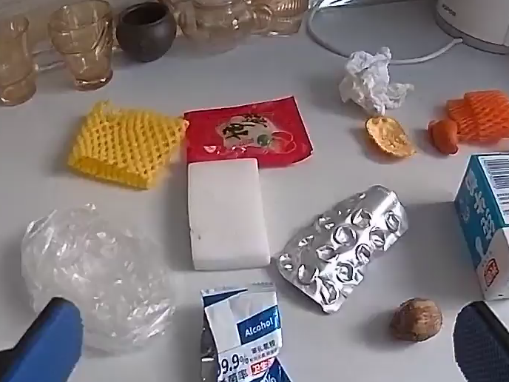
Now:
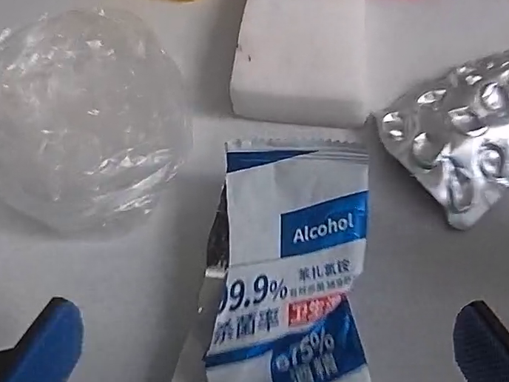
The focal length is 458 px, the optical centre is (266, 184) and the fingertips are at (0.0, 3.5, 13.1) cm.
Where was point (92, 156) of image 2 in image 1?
[125, 308]
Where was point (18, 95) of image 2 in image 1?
[65, 275]
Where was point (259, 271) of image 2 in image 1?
[233, 353]
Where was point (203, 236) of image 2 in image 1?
[196, 342]
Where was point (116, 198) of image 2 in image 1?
[146, 329]
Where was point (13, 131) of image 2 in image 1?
[73, 298]
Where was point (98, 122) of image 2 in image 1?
[121, 287]
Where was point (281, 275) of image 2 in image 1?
[244, 352]
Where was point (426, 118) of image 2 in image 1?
[304, 254]
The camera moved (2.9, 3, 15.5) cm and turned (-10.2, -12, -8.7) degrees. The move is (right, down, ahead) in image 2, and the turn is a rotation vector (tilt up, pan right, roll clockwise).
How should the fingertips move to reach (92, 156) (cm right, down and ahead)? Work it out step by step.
Match in image 1: (125, 308)
Lens distortion: noticeable, but triangulation still works here
Corrected for the turn = (125, 308) rotated by (10.2, 12, 8.7) degrees = (218, 206)
Disparity in x = 218 − 92 = 126 px
Pixels from centre = 218 − 266 = -48 px
Depth = (focal length × move right − pixels from centre × move ahead) ÷ disparity = (458 × 2.9 − (-48) × 15.5) ÷ 126 = (1328.2 − (-744)) ÷ 126 = 2072.2 ÷ 126 = 16.4 cm
Right of the camera ≈ -6.6 cm
Down from the camera ≈ -1.1 cm
From the fingertips = (right, down, depth) − fingertips = (-6.6, -1.1, 16.4) − (0.0, 3.5, 13.1) = (-6.6, -4.6, 3.3) cm
Would the fingertips close on that exact spot? no
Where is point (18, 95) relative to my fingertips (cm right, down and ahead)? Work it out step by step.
Match in image 1: (65, 275)
Lens distortion: noticeable, but triangulation still works here
Corrected for the turn = (65, 275) rotated by (10.2, 12, 8.7) degrees = (169, 167)
Disparity in x = 169 − 18 = 151 px
Pixels from centre = 169 − 266 = -97 px
Depth = (focal length × move right − pixels from centre × move ahead) ÷ disparity = (458 × 2.9 − (-97) × 15.5) ÷ 151 = (1328.2 − (-1503.5)) ÷ 151 = 2831.7 ÷ 151 = 18.8 cm
Right of the camera ≈ -11.6 cm
Down from the camera ≈ -4.1 cm
From the fingertips = (right, down, depth) − fingertips = (-11.6, -4.1, 18.8) − (0.0, 3.5, 13.1) = (-11.6, -7.6, 5.7) cm
Would the fingertips close on that exact spot? no
